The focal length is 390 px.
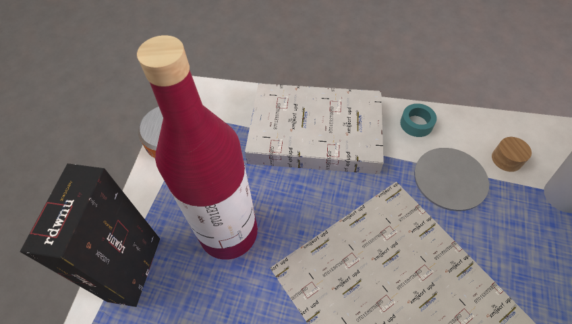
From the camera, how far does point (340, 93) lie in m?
0.591

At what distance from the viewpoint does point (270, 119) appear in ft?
1.861

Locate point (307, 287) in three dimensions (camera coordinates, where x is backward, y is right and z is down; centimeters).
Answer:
(-46.7, 2.6, 14.9)

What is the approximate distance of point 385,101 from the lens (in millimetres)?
619

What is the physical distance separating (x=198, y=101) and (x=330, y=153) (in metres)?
0.274

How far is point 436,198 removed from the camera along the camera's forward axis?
0.522 meters

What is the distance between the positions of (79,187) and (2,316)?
50.37 inches

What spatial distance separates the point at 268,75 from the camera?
1825 millimetres

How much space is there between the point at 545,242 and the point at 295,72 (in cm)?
146.7

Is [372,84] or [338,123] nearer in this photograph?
[338,123]

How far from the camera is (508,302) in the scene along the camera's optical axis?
45.2cm

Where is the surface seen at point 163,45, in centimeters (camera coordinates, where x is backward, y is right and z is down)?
(-25.6, -8.0, -7.6)

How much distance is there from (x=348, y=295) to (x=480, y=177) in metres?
0.248

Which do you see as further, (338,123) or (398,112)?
(398,112)

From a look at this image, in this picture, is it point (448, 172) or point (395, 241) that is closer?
point (395, 241)

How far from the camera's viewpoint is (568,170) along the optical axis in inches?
18.43

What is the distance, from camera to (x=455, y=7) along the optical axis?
2061mm
